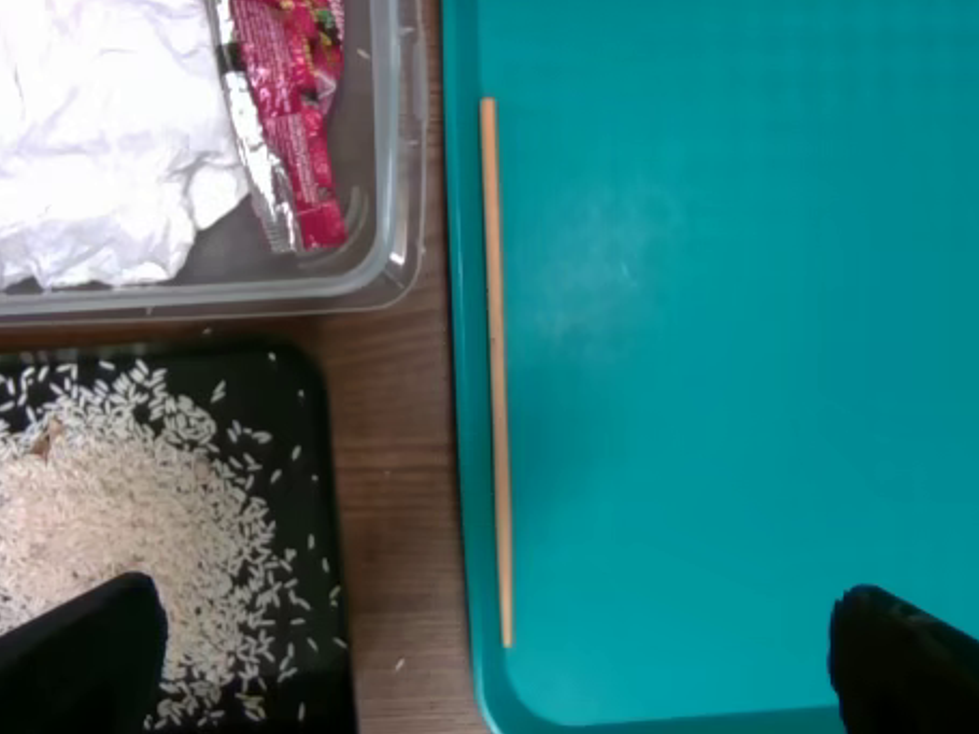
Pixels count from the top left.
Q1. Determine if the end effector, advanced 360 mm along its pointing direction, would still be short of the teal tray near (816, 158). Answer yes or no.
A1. No.

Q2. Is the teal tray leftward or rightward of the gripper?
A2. Right.

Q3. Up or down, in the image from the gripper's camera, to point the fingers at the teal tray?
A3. Up.

